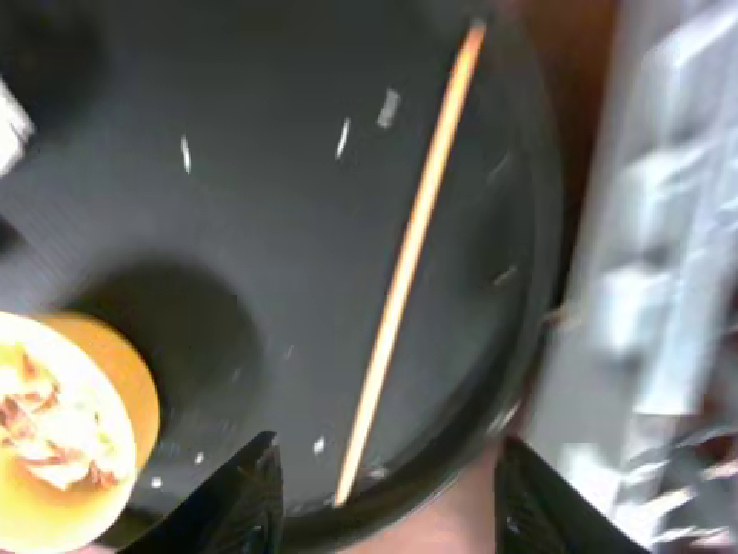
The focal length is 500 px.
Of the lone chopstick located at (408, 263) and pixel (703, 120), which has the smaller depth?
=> Pixel (703, 120)
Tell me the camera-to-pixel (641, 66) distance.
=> Approximately 0.182 meters
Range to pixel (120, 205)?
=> Approximately 0.270 meters
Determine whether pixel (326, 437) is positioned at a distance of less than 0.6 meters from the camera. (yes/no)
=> Yes
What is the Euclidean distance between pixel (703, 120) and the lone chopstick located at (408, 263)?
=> Approximately 0.143 meters
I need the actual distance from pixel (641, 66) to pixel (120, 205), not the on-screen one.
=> Approximately 0.255 meters
